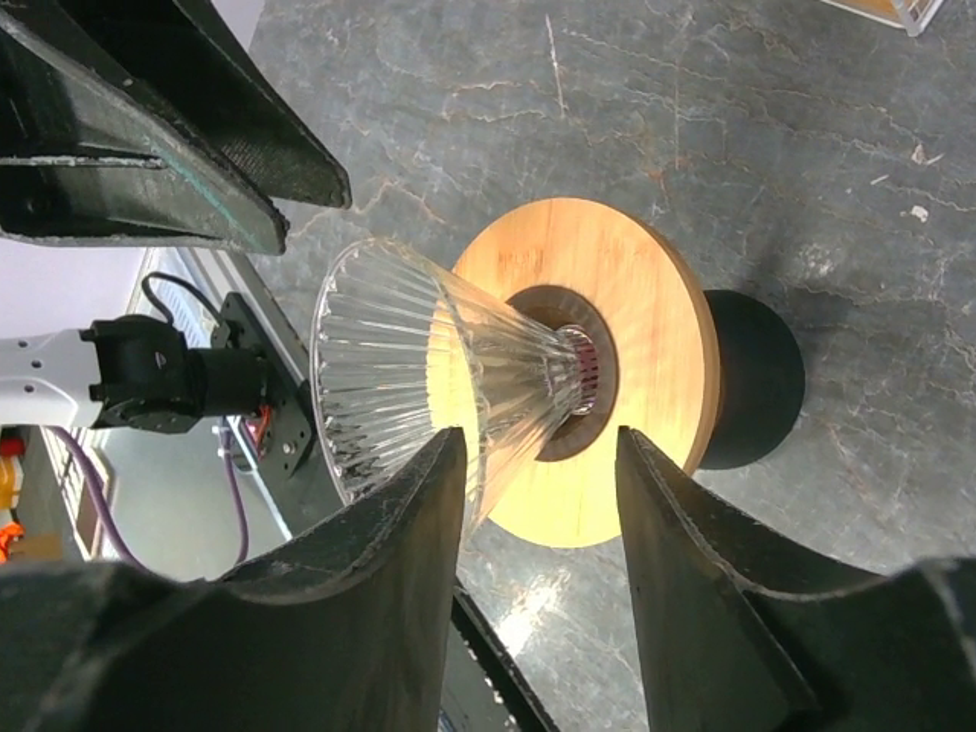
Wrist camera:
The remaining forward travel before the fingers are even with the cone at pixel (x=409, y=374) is 4.9 centimeters.
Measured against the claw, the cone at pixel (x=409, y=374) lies left.
